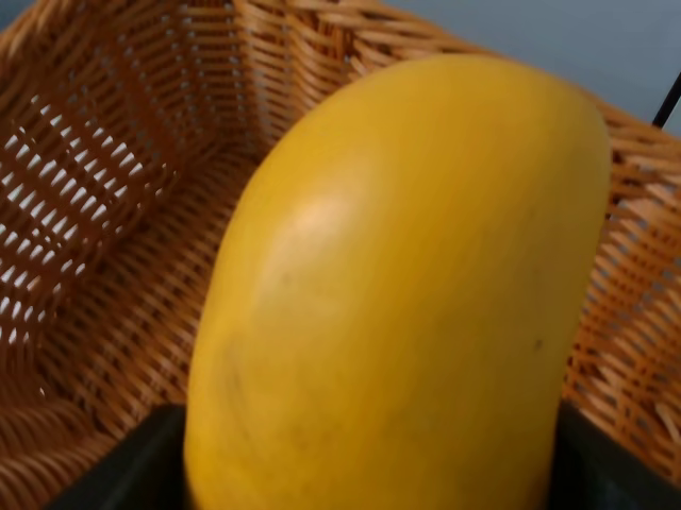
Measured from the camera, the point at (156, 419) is 109mm away.
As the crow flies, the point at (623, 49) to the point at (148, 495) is 247mm.
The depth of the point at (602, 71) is 266mm.
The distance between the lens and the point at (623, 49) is 264mm.
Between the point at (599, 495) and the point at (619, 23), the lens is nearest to the point at (599, 495).
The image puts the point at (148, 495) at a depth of 103mm.
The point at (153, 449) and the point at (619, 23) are 244mm apart.
